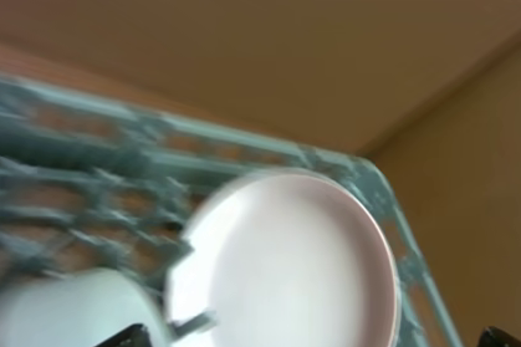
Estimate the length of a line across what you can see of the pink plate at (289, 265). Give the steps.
True size: about 17.0 cm
Opposite edges: (167, 297), (398, 297)
Size in the image = 398 - 167 = 231 px
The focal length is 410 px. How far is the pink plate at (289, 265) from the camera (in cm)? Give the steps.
Distance from the camera = focal length * true size / size in the image = 410 * 17.0 / 231 = 30.2 cm
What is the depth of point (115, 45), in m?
0.406
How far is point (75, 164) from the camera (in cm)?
32.0
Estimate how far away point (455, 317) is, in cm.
63.6
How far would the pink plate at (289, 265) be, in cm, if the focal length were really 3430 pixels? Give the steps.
Distance from the camera = focal length * true size / size in the image = 3430 * 17.0 / 231 = 252.4 cm
